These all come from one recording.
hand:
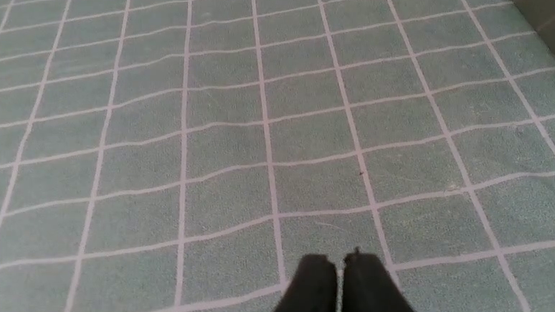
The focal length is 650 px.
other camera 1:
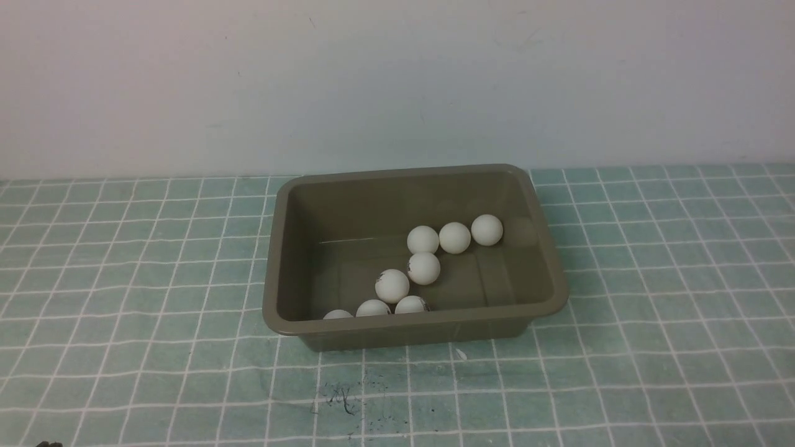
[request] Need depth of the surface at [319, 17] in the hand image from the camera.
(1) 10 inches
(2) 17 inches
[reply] (2) 17 inches
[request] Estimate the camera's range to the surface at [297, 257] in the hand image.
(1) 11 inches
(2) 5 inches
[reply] (1) 11 inches
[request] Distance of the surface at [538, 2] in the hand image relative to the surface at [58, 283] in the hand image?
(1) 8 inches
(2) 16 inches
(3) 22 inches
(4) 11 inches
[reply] (4) 11 inches
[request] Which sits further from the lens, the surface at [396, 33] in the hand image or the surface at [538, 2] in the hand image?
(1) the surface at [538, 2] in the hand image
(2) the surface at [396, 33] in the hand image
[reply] (2) the surface at [396, 33] in the hand image
